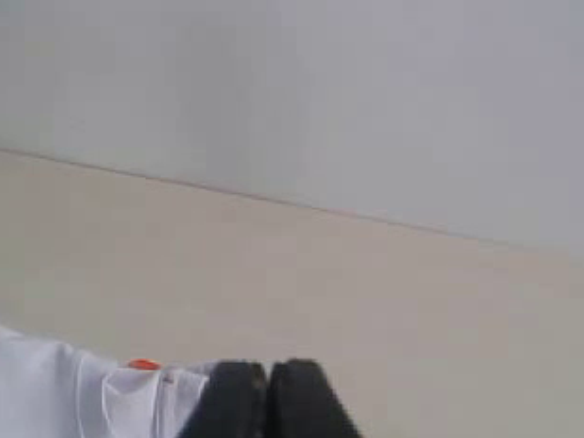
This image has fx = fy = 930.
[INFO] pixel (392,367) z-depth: 59 cm.
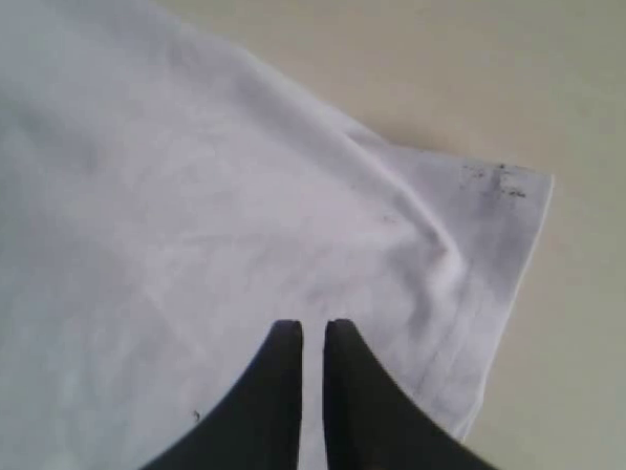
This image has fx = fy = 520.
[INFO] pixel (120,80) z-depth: 21 cm.
